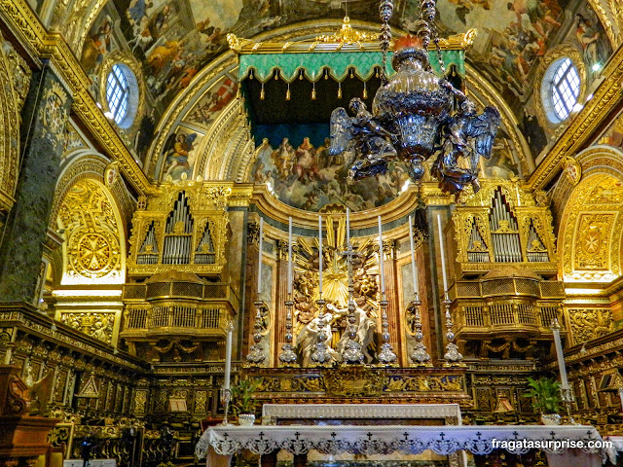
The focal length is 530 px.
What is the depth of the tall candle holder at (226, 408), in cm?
525.0
